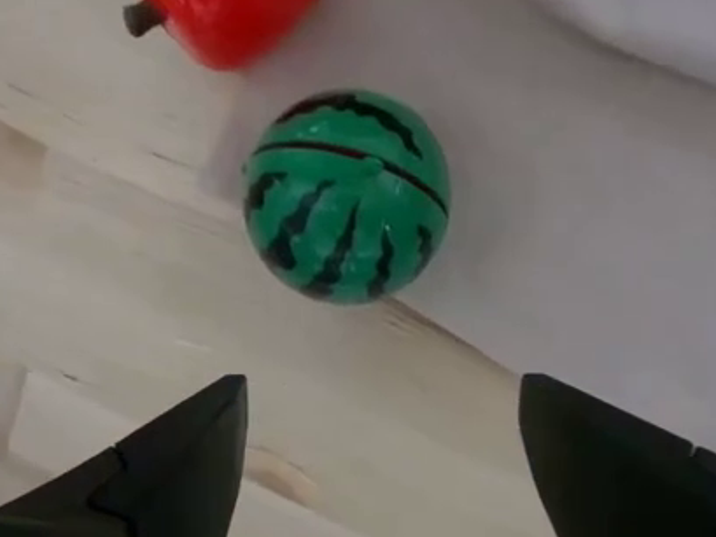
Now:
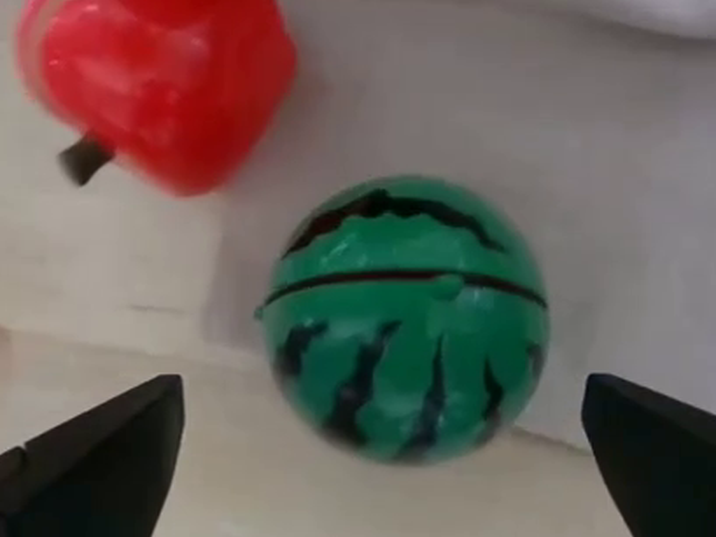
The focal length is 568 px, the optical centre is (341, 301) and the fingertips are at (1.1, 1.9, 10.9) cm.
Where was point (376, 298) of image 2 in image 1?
[324, 164]
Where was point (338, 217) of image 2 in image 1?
[316, 104]
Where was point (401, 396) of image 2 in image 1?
[322, 236]
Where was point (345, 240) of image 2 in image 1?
[318, 125]
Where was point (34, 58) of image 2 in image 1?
out of view
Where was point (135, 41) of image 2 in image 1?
out of view
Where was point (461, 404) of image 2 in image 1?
[362, 253]
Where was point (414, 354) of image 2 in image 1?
[338, 208]
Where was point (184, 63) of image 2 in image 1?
out of view
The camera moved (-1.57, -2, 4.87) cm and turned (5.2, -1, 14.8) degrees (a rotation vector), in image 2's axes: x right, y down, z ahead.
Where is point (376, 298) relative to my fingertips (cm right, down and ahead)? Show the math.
In image 1: (324, 164)
Lens distortion: small
With the camera's turn undone = (324, 164) rotated by (-5.2, 1, -14.8) degrees = (307, 224)
Parallax in y = 224 - 298 = -74 px
Pixels from centre = 224 - 301 = -77 px
Depth = (focal length * move down - pixels from centre * move ahead) / parallax = (568 * (-2) - (-77) * 4.87) / (-74) = (-1136 - (-374.99)) / (-74) = -761.01 / (-74) = 10.3 cm
Right of the camera = (x - centre x) * depth / focal length = (376 - 341) * 10.3 / 568 = 0.6 cm
Down from the camera = (y - centre y) * depth / focal length = (298 - 301) * 10.3 / 568 = -0.1 cm
From the fingertips = (right, down, depth) - fingertips = (0.6, -0.1, 10.3) - (1.1, 1.9, 10.9) = (-0.5, -2.0, -0.6) cm
Is that point where the fingertips would close? no
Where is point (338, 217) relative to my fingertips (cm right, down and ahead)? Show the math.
In image 1: (316, 104)
Lens distortion: small
With the camera's turn undone = (316, 104) rotated by (-5.2, 1, -14.8) degrees = (285, 171)
Parallax in x = 285 - 338 = -53 px
Pixels from centre = 285 - 341 = -56 px
Depth = (focal length * move right - pixels from centre * move ahead) / parallax = (568 * (-1.57) - (-56) * 4.87) / (-53) = (-891.76 - (-272.72)) / (-53) = -619.04 / (-53) = 11.7 cm
Right of the camera = (x - centre x) * depth / focal length = (338 - 341) * 11.7 / 568 = -0.1 cm
Down from the camera = (y - centre y) * depth / focal length = (217 - 301) * 11.7 / 568 = -1.7 cm
From the fingertips = (right, down, depth) - fingertips = (-0.1, -1.7, 11.7) - (1.1, 1.9, 10.9) = (-1.2, -3.6, 0.8) cm
Is that point where the fingertips would close? no
